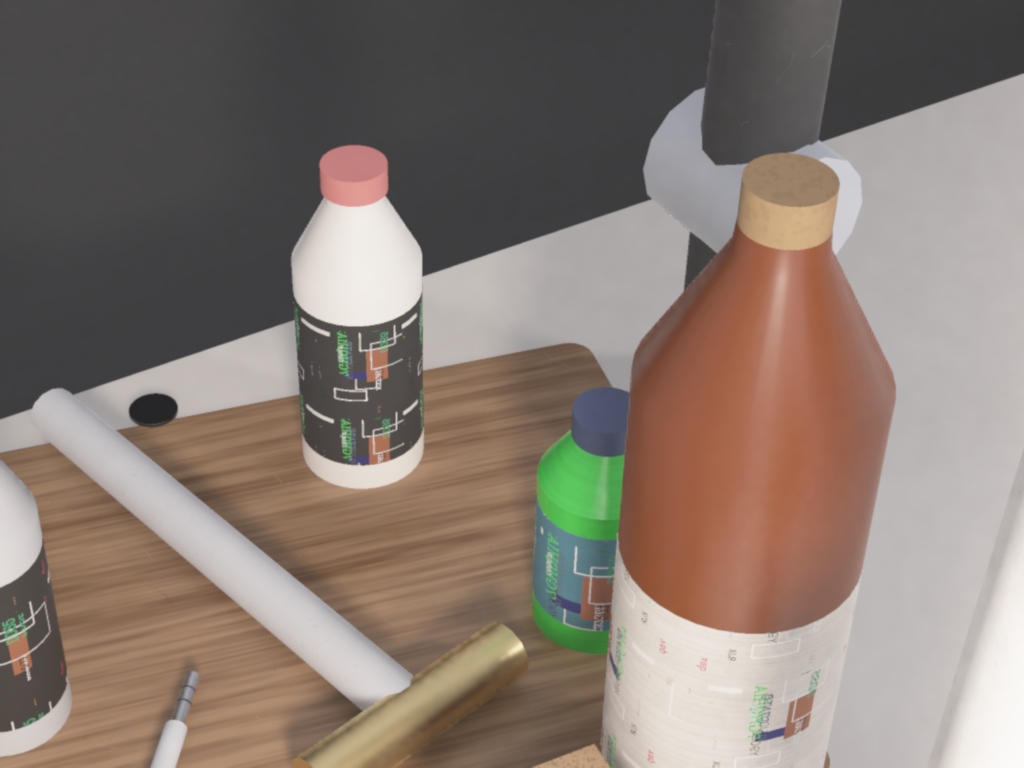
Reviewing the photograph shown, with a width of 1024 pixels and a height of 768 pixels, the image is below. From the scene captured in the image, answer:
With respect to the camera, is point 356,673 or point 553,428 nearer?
point 356,673

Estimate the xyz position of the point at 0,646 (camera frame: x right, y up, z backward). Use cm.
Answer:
(-20.3, -10.4, -76.0)

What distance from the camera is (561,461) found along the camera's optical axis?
80.7 cm

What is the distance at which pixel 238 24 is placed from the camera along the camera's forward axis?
1276 mm

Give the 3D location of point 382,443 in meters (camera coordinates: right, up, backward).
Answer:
(-0.062, -0.029, -0.916)

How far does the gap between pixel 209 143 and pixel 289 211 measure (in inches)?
3.74

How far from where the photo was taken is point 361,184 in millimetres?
837

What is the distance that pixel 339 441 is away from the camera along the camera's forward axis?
913mm

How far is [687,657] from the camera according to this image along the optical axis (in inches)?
26.27

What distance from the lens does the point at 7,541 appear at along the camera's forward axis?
2.408 ft

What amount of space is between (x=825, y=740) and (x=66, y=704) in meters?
0.321

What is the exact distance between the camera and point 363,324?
86.7 centimetres

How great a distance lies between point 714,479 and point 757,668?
8.8cm

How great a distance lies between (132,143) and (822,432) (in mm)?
787

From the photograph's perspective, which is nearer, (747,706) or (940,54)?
(747,706)

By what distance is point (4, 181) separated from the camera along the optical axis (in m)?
1.248
